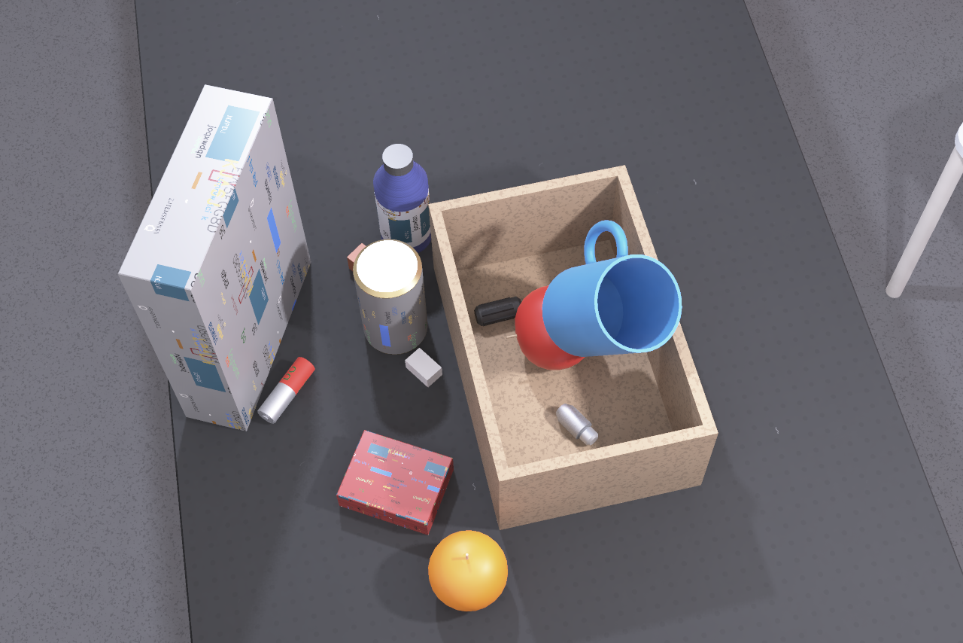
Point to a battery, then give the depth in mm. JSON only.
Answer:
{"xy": [286, 390], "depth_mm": 1338}

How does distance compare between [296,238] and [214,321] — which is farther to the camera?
[296,238]

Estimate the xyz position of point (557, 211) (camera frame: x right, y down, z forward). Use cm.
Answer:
(7.7, -11.1, 136.9)

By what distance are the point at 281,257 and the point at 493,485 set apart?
30.7cm

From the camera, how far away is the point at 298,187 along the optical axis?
1.48 metres

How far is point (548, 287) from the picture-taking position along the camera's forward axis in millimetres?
1292

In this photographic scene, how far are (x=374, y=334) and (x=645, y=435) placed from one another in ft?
0.94

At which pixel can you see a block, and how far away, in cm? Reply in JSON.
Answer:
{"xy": [423, 367], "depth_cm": 135.3}

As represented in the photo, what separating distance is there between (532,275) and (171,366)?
0.39 meters

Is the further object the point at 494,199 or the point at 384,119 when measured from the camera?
the point at 384,119

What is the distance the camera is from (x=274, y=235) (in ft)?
4.23

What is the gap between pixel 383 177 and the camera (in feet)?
4.41

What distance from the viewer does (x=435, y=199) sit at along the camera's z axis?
1.47 meters

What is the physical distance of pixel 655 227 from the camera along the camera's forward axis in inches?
57.07

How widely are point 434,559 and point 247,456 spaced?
231mm

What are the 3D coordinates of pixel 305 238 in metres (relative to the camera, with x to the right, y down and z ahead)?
(-0.188, -0.089, 1.449)

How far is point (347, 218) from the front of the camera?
4.793 feet

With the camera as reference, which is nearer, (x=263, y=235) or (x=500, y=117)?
(x=263, y=235)

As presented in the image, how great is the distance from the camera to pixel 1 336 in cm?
240.8
